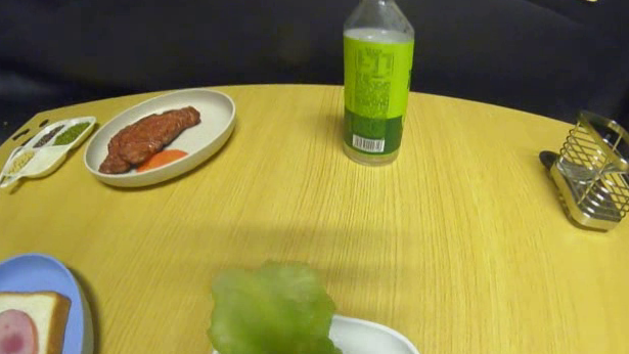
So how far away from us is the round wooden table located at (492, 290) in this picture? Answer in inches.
Maybe 8.7 inches.

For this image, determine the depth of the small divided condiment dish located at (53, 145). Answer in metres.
The small divided condiment dish located at (53, 145) sits about 0.426 metres away.

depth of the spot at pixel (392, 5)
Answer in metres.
Somewhere near 0.238 metres.

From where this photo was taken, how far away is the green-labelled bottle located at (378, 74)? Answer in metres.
I'd estimate 0.271 metres.

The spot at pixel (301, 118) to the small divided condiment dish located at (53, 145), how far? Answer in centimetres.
It's about 39.9 centimetres.

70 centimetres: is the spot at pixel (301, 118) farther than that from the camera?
No

